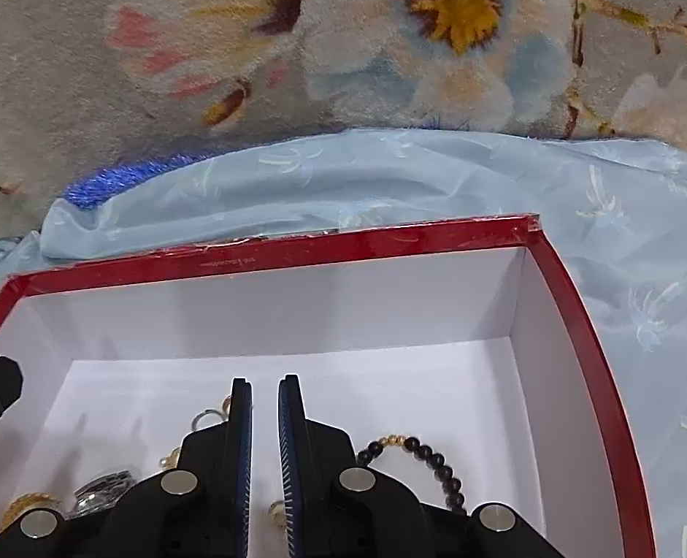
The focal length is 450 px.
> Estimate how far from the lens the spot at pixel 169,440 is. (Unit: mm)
244 mm.
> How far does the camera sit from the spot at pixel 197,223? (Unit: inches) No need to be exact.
14 in.
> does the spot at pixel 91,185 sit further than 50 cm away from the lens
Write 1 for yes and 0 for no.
0
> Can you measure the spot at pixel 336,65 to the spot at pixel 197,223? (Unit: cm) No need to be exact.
17 cm.
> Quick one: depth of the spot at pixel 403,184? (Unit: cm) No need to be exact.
33 cm.
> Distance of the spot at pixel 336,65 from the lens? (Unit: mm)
313 mm.
